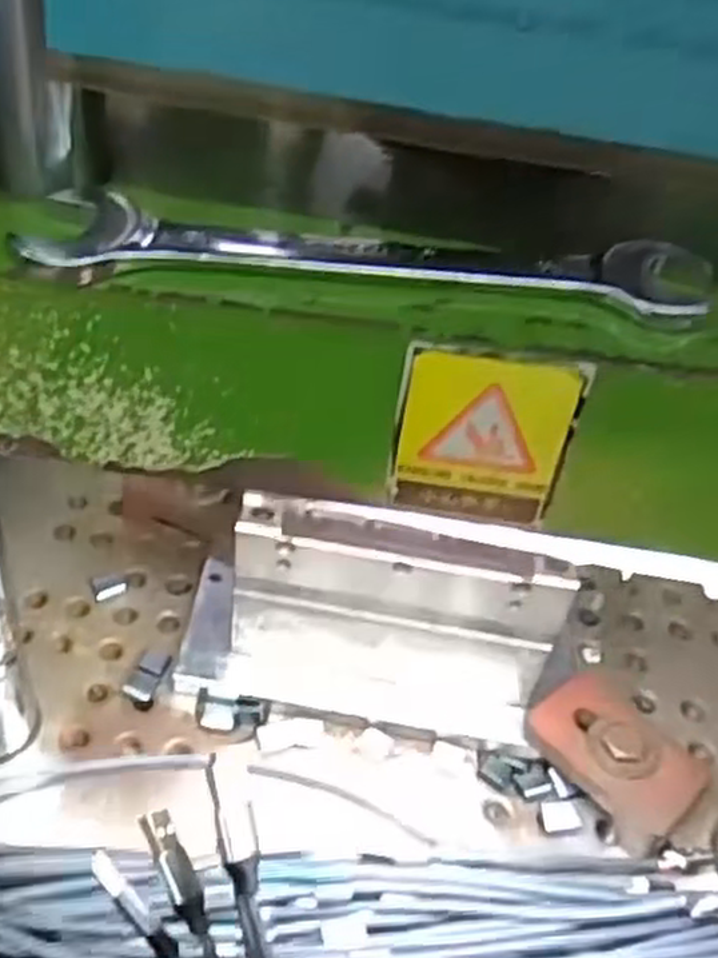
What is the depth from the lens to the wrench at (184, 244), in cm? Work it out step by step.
Edge pixels: (12, 235), (710, 286)
Physical span across the view ≈ 18.3 cm
Span in the image = √((710 − 12)² + (286 − 235)²) = 700 px
Focal length ≈ 980 px
Depth = focal length × physical span ÷ span in the image = 980 × 18.3 ÷ 700 = 25.6 cm
